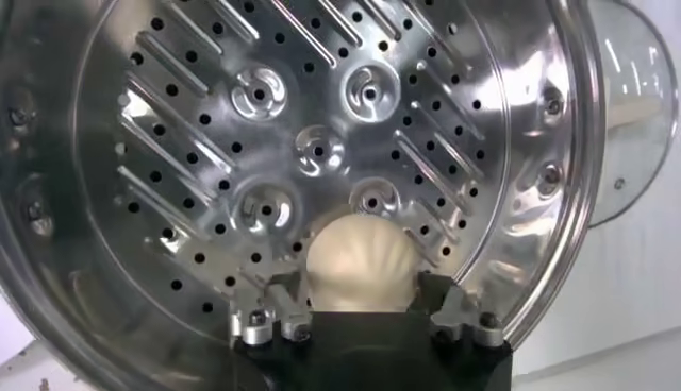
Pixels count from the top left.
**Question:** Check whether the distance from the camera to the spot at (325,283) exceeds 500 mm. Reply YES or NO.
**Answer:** NO

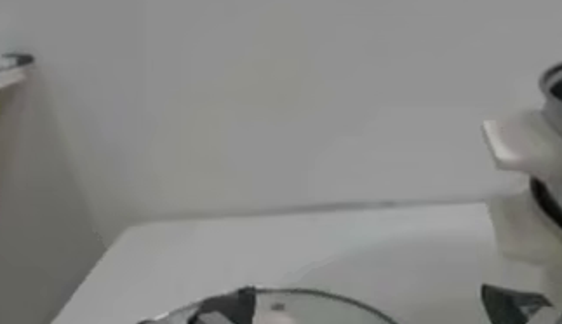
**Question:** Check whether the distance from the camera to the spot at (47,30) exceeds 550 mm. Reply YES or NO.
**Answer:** YES

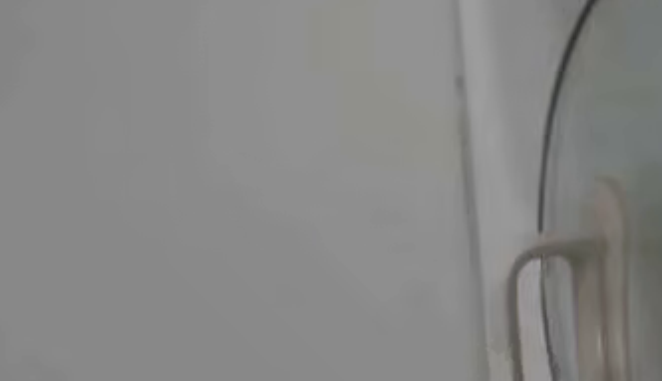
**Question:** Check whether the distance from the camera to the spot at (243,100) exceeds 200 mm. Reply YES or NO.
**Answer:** YES

